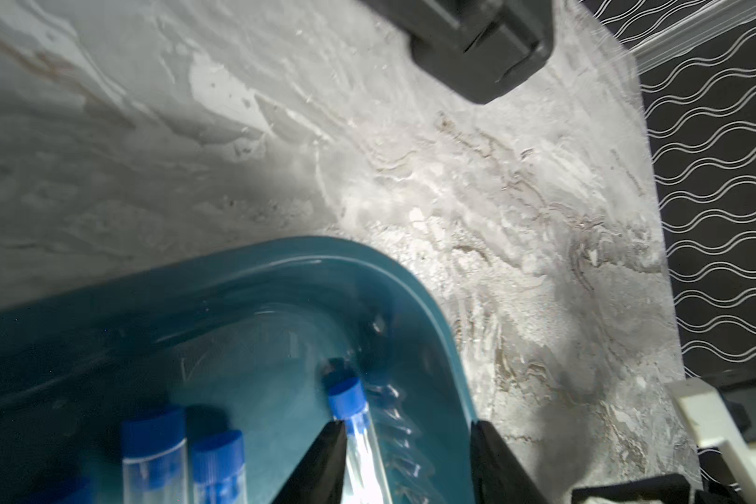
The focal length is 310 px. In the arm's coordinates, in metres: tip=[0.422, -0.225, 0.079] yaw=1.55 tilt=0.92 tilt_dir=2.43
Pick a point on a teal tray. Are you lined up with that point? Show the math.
Teal tray: pixel (406, 277)
Spot straight below the gripper: (339, 412)
Offset right in the image ≈ -0.006 m, after correcting for the viewing angle (in raw pixels, the point is right of the landing spot)
Offset up in the image ≈ 0.047 m
Image right, in the arm's axes = (cos(yaw), sin(yaw)) = (cos(1.55), sin(1.55)) = (0.021, 1.000)
Image up, in the arm's axes = (-sin(yaw), cos(yaw)) = (-1.000, 0.021)
Move = offset right × image right + offset up × image up = -0.006 × (0.021, 1.000) + 0.047 × (-1.000, 0.021) = (-0.047, -0.005) m
Target = tip + move = (0.422, -0.225) + (-0.047, -0.005) = (0.375, -0.230) m
Distance to move = √((-0.047)² + (-0.005)²) = 0.047 m
Lined up (within 0.02 m)? 0.047 ≥ 0.02, so no
